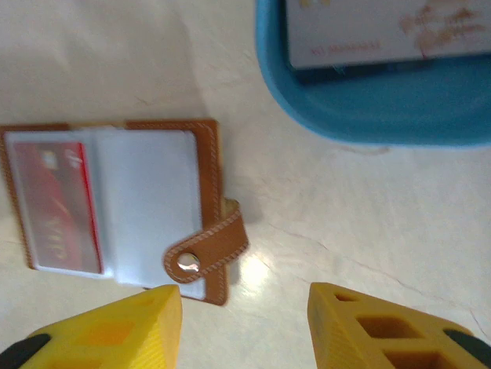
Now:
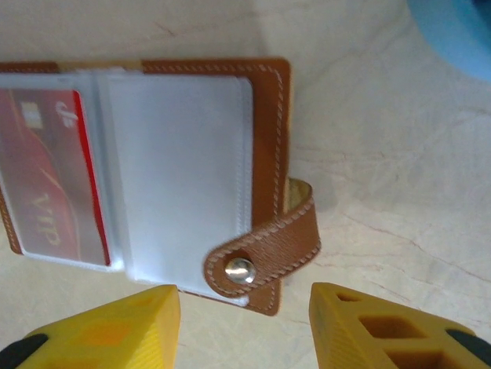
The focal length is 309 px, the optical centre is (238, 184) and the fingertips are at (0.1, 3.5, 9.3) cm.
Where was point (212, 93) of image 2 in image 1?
[171, 142]
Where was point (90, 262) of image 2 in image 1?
[88, 271]
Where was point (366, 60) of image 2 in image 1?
[269, 117]
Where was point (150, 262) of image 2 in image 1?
[131, 268]
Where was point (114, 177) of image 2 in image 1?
[107, 203]
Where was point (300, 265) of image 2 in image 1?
[232, 259]
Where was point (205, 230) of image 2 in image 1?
[167, 236]
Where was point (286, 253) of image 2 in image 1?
[221, 250]
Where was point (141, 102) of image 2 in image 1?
[124, 149]
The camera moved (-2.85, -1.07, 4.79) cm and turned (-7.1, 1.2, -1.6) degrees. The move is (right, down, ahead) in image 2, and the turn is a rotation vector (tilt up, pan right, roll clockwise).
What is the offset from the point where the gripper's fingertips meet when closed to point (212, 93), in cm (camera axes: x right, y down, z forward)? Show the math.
In image 1: (171, 142)
Lens distortion: small
With the camera's turn undone = (171, 142) rotated by (7.1, -1.2, 1.6) degrees = (164, 100)
Parallax in x = 164 − 212 = -48 px
Pixels from centre = 164 − 238 = -74 px
Depth = (focal length × move right − pixels from centre × move ahead) ÷ parallax = (309 × (-2.85) − (-74) × 4.79) ÷ (-48) = (-880.65 − (-354.46)) ÷ (-48) = -526.19 ÷ (-48) = 11.0 cm
Right of the camera = (x − centre x) × depth ÷ focal length = (212 − 238) × 11.0 ÷ 309 = -0.9 cm
Down from the camera = (y − centre y) × depth ÷ focal length = (93 − 184) × 11.0 ÷ 309 = -3.2 cm
Offset = (right, down, depth) − fingertips = (-0.9, -3.2, 11.0) − (0.1, 3.5, 9.3) = (-1.0, -6.7, 1.7) cm
Between the fingers? no
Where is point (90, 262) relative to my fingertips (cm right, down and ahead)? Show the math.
In image 1: (88, 271)
Lens distortion: small
With the camera's turn undone = (88, 271) rotated by (7.1, -1.2, 1.6) degrees = (82, 227)
Parallax in y = 227 − 262 = -35 px
Pixels from centre = 227 − 184 = 43 px
Depth = (focal length × move down − pixels from centre × move ahead) ÷ parallax = (309 × (-1.07) − 43 × 4.79) ÷ (-35) = (-330.63 − 205.97) ÷ (-35) = -536.6 ÷ (-35) = 15.3 cm
Right of the camera = (x − centre x) × depth ÷ focal length = (90 − 238) × 15.3 ÷ 309 = -7.3 cm
Down from the camera = (y − centre y) × depth ÷ focal length = (262 − 184) × 15.3 ÷ 309 = 3.9 cm
Offset = (right, down, depth) − fingertips = (-7.3, 3.9, 15.3) − (0.1, 3.5, 9.3) = (-7.4, 0.4, 6.0) cm
Between the fingers? no
